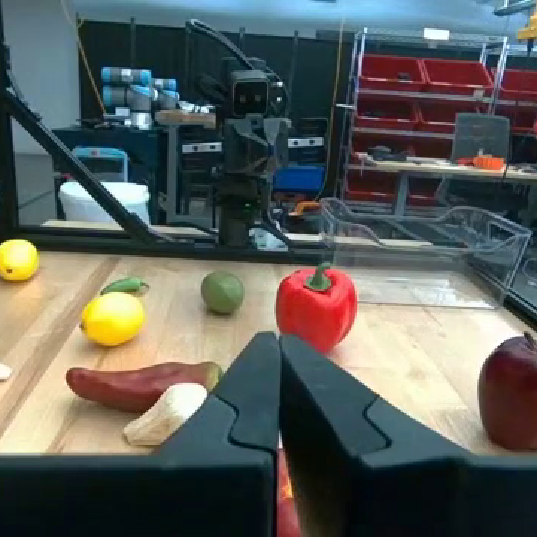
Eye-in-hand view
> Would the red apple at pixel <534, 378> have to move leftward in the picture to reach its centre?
yes
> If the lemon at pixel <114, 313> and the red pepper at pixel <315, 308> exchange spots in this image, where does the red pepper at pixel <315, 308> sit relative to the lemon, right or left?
left
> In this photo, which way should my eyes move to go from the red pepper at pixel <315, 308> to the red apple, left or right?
right
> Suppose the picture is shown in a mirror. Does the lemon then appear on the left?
no
